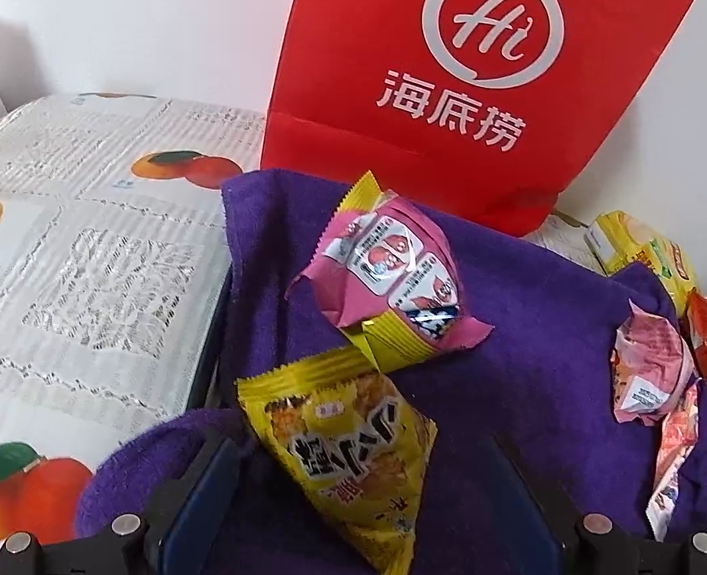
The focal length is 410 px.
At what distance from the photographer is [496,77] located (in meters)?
0.215

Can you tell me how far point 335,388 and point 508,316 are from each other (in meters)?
0.168

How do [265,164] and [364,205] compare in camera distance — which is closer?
[364,205]

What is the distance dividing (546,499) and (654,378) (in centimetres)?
19.9

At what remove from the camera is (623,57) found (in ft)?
0.611

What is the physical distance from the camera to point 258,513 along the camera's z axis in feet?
0.413

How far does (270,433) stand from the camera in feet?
0.427

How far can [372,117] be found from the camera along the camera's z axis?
246 mm

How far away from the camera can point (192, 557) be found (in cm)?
6.8

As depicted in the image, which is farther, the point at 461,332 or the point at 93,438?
the point at 461,332

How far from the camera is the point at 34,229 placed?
0.188 meters

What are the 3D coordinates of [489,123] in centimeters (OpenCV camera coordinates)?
(8.7, -10.8, 24.0)

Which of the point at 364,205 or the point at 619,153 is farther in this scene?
the point at 619,153

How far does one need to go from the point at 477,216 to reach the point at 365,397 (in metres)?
0.229

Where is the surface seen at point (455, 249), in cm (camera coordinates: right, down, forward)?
(6.3, -2.4, 24.6)

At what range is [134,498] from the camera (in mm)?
91

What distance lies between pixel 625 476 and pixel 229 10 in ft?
1.492
